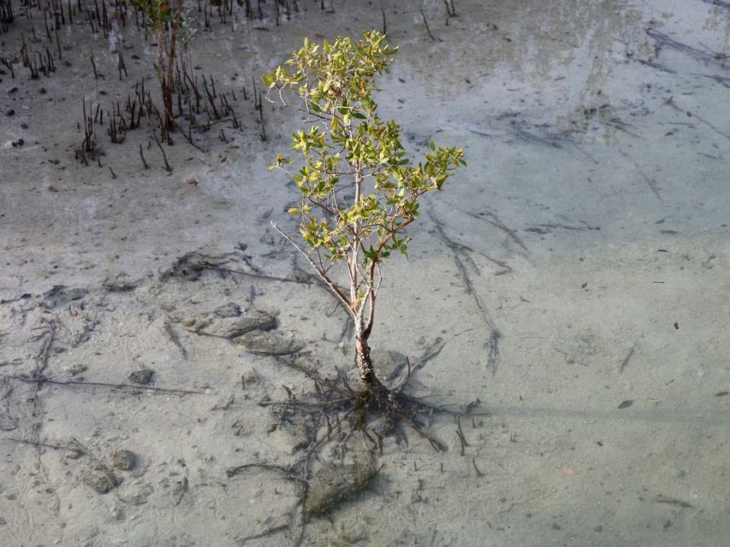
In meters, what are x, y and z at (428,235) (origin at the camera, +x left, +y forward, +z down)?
(-0.29, 4.05, -0.18)

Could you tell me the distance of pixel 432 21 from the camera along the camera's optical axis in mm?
6092

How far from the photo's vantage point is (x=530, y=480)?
2.90m

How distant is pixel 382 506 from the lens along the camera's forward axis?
2827 mm

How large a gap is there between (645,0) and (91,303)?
475cm

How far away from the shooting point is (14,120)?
4873 millimetres

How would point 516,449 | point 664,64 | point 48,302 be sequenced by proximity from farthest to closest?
point 664,64 → point 48,302 → point 516,449

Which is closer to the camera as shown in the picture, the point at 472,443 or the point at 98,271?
the point at 472,443

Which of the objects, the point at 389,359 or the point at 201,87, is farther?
the point at 201,87

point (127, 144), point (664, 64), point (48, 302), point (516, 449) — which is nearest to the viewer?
point (516, 449)

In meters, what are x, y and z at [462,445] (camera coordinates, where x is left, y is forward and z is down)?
(-0.34, 3.03, 0.60)

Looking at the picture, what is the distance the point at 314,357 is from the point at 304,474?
0.57 metres

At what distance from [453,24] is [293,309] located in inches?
127

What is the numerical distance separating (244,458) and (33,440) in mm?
736

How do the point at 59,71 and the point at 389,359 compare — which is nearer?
the point at 389,359

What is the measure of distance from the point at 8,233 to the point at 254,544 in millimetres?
2108

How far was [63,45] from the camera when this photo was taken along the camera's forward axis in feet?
18.4

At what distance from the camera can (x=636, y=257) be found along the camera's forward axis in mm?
3926

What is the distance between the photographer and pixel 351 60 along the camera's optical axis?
2951mm

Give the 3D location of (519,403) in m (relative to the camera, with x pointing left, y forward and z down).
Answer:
(-0.56, 3.19, 0.48)

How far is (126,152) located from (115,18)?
1729mm

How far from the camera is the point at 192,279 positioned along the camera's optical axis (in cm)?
376

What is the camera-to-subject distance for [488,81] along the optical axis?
5.37 meters
